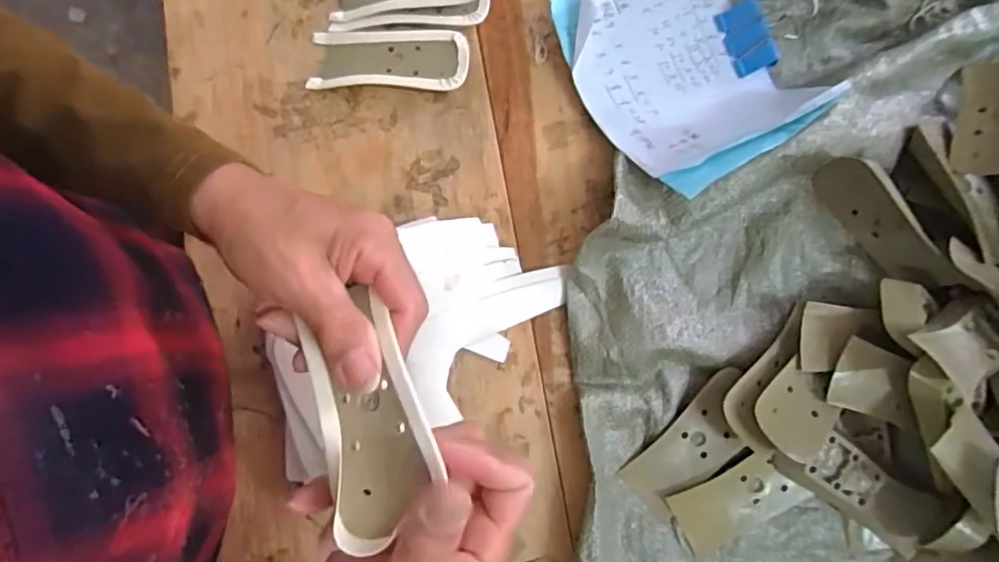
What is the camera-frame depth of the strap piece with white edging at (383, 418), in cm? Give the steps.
Edge pixels: (349, 288), (392, 542)
Real size parallel to the image plane: about 10.9 cm
Apparent size = sqrt((392 - 349)^2 + (542 - 288)^2) = 258 px
Focal length: about 550 px
Distance from the camera = focal length * real size / apparent size = 550 * 10.9 / 258 = 23.2 cm
